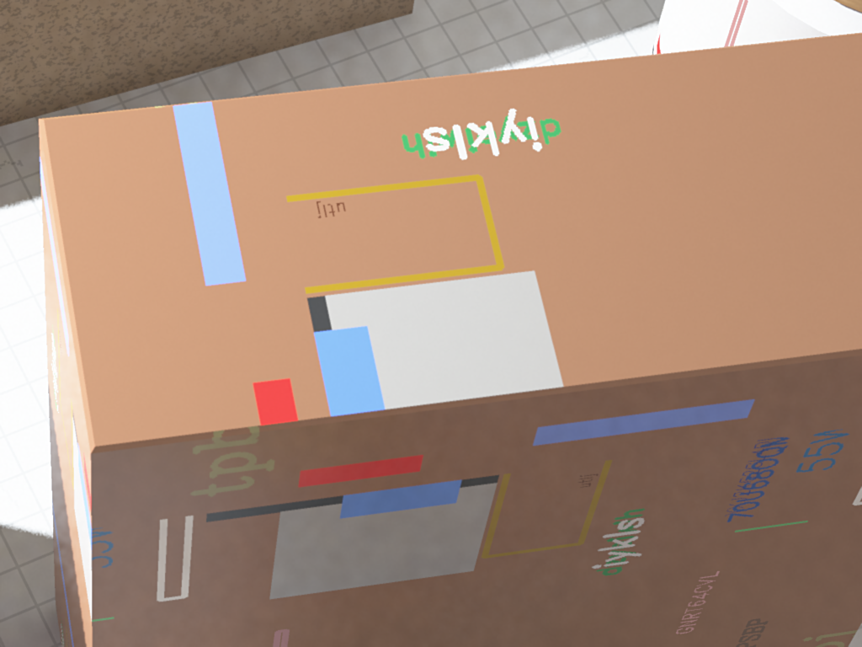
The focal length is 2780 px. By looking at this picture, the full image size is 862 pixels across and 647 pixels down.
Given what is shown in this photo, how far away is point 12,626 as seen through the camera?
2.117ft

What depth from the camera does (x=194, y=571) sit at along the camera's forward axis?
49.2 cm

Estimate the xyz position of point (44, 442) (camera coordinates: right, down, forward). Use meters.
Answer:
(-0.093, 0.029, 0.670)

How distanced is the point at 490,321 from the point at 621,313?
0.074ft

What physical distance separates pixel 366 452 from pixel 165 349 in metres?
0.038

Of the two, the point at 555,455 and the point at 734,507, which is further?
the point at 734,507

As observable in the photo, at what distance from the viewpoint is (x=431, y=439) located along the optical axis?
0.465 meters

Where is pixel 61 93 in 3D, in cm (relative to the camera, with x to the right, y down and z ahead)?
(-9.5, -5.9, 71.3)

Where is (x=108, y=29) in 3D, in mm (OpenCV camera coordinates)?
(-81, -74, 697)

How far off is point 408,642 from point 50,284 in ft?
0.331

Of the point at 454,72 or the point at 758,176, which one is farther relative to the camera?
the point at 454,72

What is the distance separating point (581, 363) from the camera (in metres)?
0.462

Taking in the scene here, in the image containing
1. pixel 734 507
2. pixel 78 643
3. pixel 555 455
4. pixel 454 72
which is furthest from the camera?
pixel 454 72

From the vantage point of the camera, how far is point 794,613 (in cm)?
56.7

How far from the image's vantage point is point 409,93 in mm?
486

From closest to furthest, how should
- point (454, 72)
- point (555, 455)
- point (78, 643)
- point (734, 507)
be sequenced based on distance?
1. point (555, 455)
2. point (734, 507)
3. point (78, 643)
4. point (454, 72)

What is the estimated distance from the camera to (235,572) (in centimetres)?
49.6

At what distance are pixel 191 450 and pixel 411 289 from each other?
1.84 inches

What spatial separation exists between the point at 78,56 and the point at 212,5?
0.119 ft

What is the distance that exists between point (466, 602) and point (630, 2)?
0.271m

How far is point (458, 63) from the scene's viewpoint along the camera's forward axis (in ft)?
2.425

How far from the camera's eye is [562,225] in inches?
18.73
